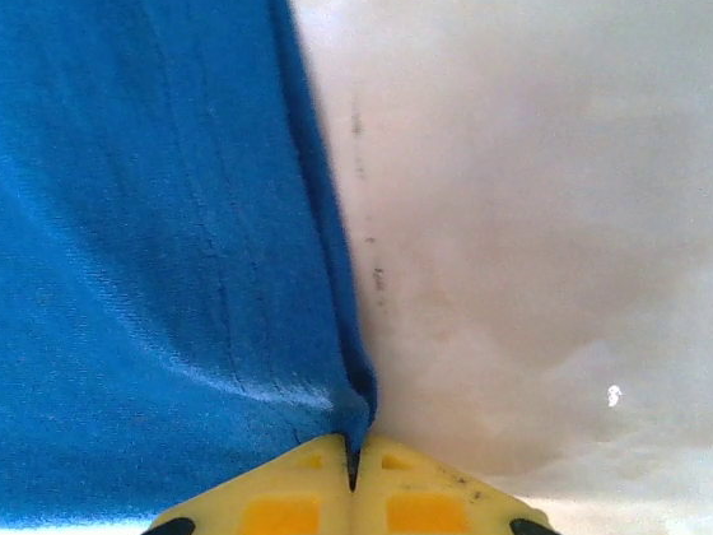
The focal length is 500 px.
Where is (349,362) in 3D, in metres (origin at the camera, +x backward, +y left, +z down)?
(-0.086, 0.001, 0.016)

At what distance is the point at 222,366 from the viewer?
8.9 cm

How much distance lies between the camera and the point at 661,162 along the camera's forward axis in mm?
67

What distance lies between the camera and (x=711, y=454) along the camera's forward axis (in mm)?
80

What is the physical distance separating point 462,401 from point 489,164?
1.59 inches

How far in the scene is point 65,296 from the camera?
9.3cm

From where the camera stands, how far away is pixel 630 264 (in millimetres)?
72

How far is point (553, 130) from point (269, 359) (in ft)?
0.190

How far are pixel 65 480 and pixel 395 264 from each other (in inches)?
3.67

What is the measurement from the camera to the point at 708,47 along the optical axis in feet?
0.202

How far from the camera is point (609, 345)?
77 mm

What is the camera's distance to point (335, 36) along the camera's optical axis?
7.0 cm

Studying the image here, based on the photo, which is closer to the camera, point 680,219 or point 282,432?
point 680,219

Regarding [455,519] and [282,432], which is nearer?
[455,519]

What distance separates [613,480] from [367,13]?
8.5cm

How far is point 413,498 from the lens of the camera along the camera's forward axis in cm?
6.9

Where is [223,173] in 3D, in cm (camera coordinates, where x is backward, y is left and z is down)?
(-7.8, 2.1, -1.5)

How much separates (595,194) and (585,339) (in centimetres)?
2.3

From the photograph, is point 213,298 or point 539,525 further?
point 213,298

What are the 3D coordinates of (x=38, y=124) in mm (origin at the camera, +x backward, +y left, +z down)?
(-79, 51, -23)

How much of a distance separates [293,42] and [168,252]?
0.130ft
